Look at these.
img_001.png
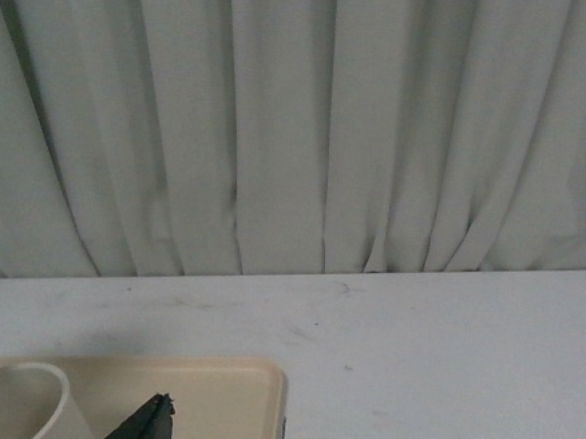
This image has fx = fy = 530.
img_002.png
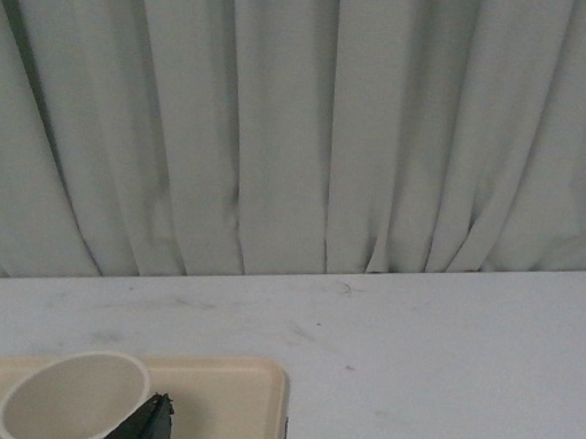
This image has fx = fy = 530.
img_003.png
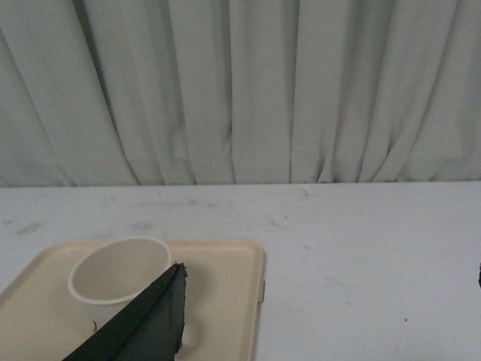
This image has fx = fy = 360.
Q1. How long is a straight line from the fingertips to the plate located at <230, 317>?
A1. That's about 335 mm.

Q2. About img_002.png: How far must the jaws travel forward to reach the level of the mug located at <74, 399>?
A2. About 220 mm.

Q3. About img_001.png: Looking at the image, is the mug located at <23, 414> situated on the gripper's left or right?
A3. Left, no doubt.

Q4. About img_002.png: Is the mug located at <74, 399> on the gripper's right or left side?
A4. Should be left.

